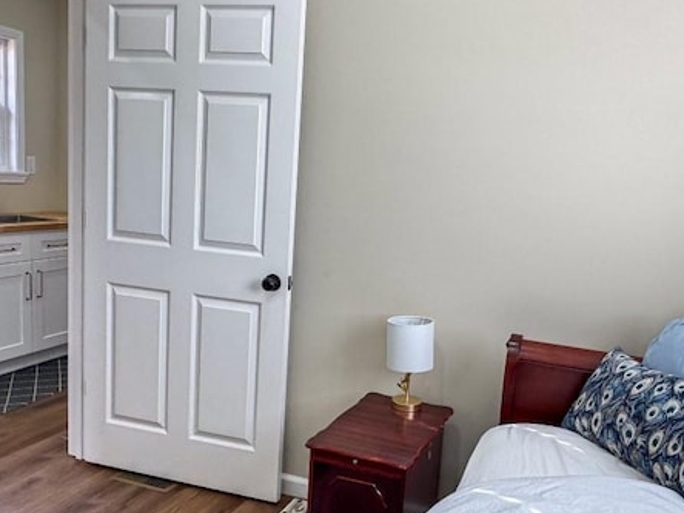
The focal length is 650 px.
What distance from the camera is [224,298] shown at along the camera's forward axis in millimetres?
2642

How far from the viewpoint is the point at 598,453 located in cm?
178

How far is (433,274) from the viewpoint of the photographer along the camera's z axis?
2.46m

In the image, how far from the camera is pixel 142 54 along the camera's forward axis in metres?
2.65

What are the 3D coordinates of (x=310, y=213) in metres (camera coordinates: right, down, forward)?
(-0.12, -0.17, 2.63)

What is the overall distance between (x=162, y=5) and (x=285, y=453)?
1.85 metres

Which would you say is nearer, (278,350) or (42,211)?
(278,350)

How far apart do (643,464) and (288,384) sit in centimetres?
149

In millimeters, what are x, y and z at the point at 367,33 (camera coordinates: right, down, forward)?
(98, -830, 2461)

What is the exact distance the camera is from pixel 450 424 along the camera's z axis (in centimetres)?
249

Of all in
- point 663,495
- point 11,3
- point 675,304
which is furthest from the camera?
point 11,3

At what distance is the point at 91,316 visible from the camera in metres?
2.89

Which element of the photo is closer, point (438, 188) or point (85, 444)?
point (438, 188)

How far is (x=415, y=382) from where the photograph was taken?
8.31 feet

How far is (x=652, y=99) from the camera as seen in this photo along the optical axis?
2108mm

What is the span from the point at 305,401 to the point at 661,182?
1.60m

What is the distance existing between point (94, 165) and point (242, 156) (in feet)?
2.20

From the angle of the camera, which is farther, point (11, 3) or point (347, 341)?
point (11, 3)

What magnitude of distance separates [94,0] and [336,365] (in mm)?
1732

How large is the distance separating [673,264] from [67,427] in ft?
9.58

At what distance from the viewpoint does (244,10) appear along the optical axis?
248 cm

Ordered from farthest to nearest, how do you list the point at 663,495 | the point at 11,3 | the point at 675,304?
the point at 11,3, the point at 675,304, the point at 663,495

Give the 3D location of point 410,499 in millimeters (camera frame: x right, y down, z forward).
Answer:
(222, 785, 2078)
